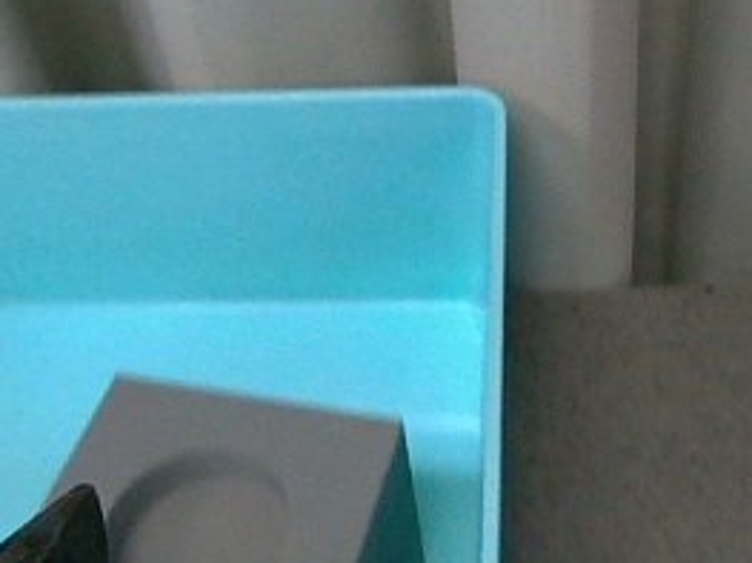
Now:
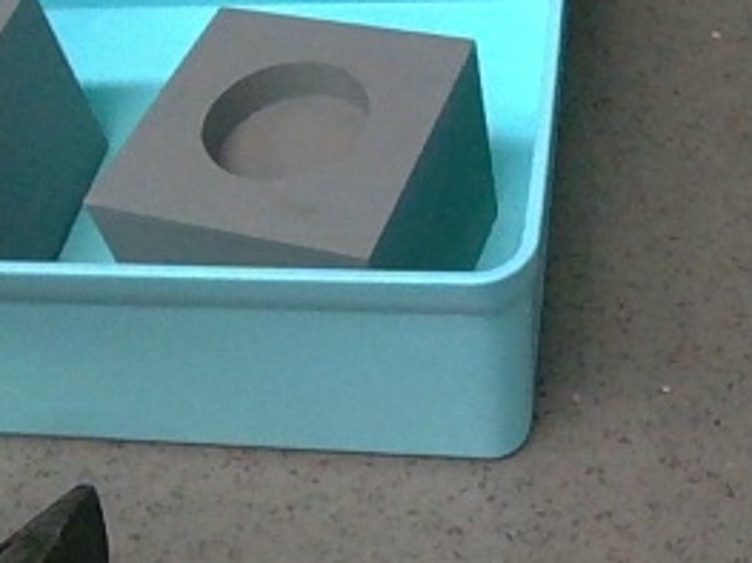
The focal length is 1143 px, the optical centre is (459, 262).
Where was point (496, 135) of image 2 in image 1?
[421, 466]
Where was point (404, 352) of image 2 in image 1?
out of view
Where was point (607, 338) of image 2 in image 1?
out of view
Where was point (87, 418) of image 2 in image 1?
out of view
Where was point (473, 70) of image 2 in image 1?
[403, 448]
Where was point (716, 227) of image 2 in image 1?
out of view
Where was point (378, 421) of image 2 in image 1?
out of view
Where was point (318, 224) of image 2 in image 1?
out of view
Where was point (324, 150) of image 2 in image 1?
[241, 555]
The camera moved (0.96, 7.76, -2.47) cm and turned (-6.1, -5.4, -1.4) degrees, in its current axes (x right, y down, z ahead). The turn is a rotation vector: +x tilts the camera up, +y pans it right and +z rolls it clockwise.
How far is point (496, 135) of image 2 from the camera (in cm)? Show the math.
In image 1: (421, 466)
Lens distortion: small
Corrected for the turn = (421, 466) rotated by (6.1, 5.4, 1.4) degrees = (525, 343)
Shift in y = 343 - 135 = 208 px
Pixels from centre = 343 - 262 = 81 px
Depth = (focal length * move down - pixels from centre * move ahead) / shift = (1143 * 7.76 - 81 * (-2.47)) / 208 = (8869.68 - (-200.07)) / 208 = 9069.75 / 208 = 43.6 cm
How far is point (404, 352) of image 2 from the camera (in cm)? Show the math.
In image 1: out of view, so can't triangulate
Estimated depth: about 29.5 cm
